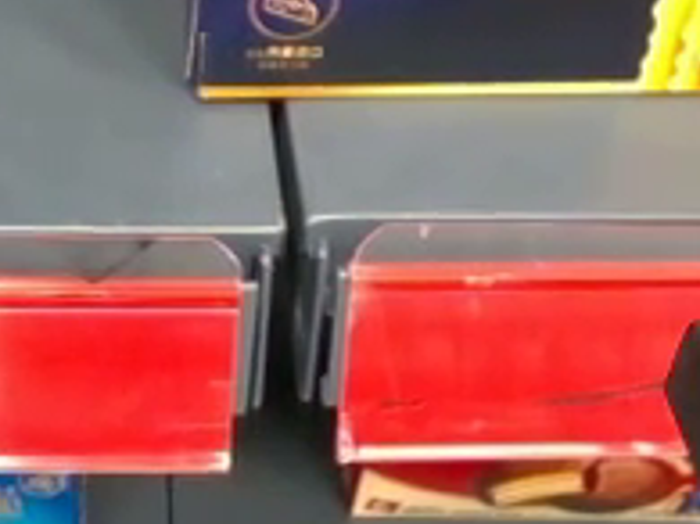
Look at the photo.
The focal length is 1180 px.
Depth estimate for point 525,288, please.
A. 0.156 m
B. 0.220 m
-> B
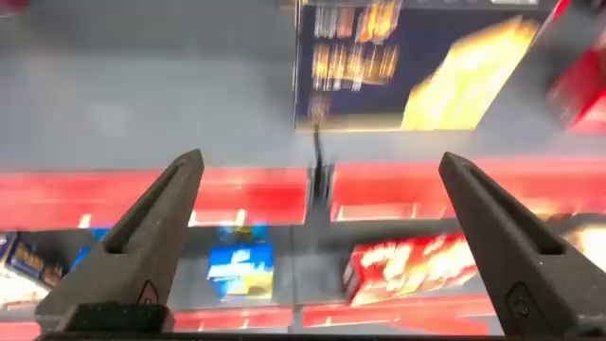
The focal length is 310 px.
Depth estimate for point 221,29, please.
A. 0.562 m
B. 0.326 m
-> B
